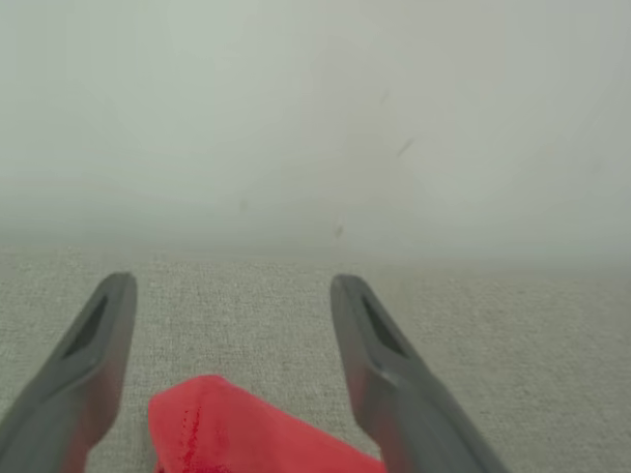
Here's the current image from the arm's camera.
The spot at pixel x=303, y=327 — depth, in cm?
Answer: 21.0 cm
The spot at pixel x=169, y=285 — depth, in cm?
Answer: 20.9 cm
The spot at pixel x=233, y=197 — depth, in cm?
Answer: 41.4 cm
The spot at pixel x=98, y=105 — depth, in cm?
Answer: 34.0 cm
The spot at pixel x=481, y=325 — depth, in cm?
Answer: 24.8 cm
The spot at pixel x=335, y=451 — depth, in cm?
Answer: 16.4 cm
